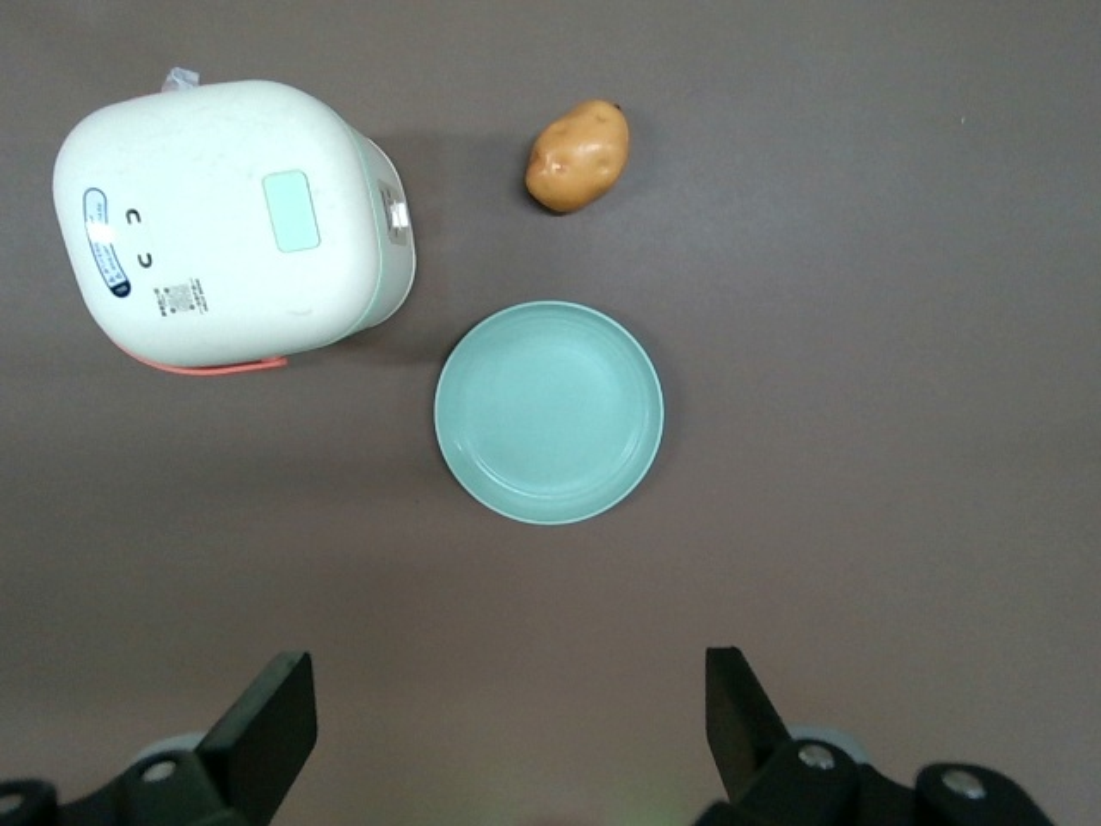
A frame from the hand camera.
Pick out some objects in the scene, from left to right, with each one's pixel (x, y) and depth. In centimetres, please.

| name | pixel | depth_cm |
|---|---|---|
| white rice cooker | [243, 224] | 38.7 |
| turquoise plate | [547, 412] | 59.2 |
| brown potato | [575, 160] | 50.1 |

